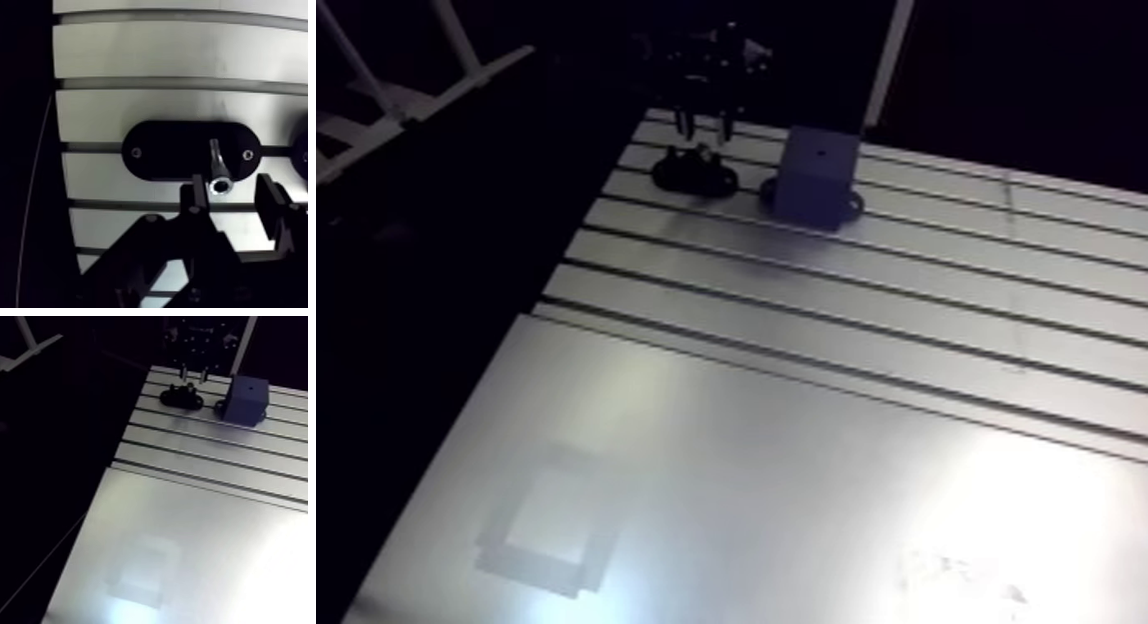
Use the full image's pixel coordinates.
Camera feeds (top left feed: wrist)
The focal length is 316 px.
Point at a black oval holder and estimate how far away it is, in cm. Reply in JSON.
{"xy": [157, 151], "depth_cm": 22.6}
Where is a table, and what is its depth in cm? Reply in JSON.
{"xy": [240, 58], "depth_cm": 21.7}
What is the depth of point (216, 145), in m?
0.216
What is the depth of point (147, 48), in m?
0.215
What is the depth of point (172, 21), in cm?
20.8
